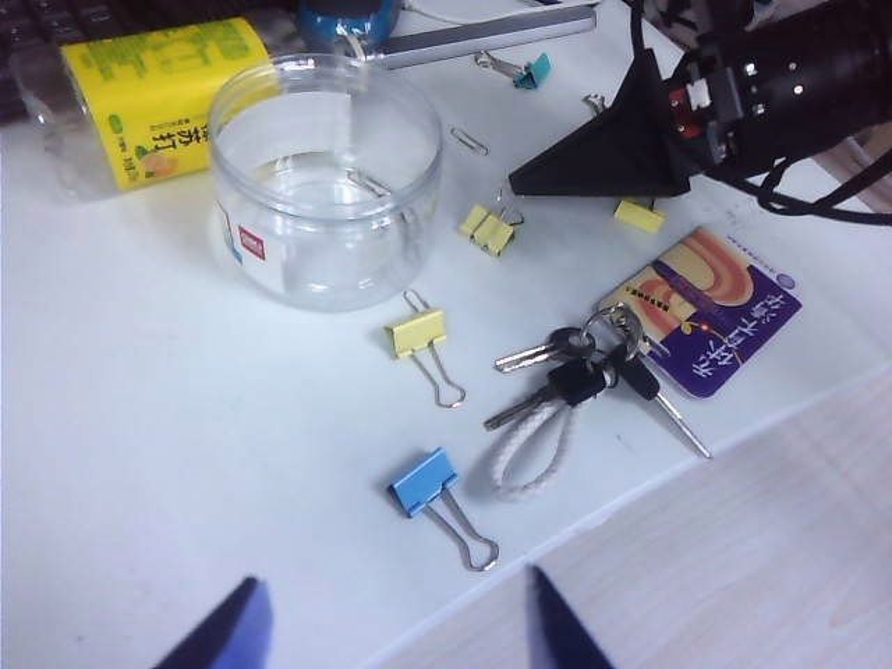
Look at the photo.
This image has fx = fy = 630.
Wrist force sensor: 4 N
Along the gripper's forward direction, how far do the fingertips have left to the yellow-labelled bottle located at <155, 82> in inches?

About 9.2 inches.

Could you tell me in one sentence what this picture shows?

A robot gripper reaches over a desk scattered with binder clips, paper clips, a bunch of keys, a card, a clear jar and a bottle lying on its side.

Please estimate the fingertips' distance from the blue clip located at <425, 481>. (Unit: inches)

About 6.1 inches.

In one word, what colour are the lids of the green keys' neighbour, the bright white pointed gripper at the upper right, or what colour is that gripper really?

Black

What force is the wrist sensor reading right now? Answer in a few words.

4 N

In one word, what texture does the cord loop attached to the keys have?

Braided

